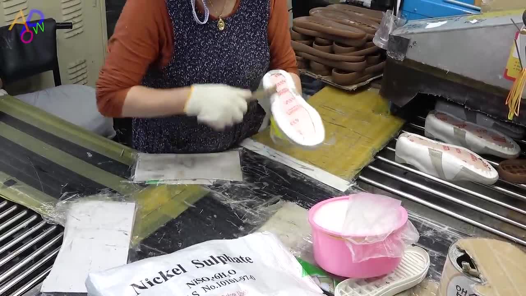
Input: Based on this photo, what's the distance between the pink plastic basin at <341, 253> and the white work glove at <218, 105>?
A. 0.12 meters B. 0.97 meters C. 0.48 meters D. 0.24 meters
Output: C
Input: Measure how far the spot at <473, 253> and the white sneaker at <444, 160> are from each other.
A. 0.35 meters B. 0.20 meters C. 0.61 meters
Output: C
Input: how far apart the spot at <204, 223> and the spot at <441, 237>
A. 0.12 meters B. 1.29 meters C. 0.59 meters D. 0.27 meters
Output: C
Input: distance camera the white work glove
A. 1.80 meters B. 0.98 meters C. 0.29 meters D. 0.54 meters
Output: A
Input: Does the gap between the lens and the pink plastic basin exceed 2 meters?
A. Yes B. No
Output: B
